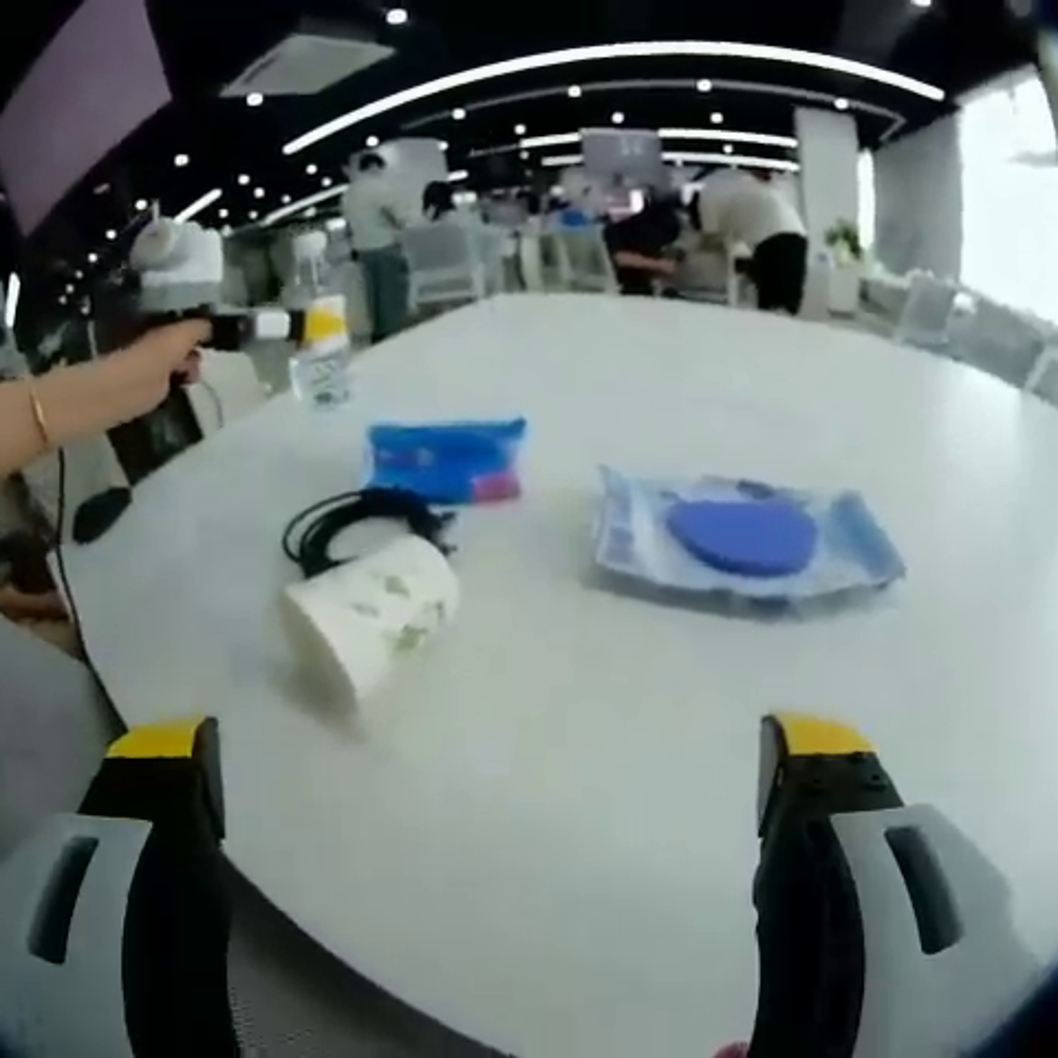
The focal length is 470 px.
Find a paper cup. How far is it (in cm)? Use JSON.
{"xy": [364, 616], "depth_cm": 20.7}
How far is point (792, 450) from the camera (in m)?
0.368
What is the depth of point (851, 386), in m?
0.484
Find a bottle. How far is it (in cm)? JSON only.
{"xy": [320, 364], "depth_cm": 37.3}
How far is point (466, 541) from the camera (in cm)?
32.7
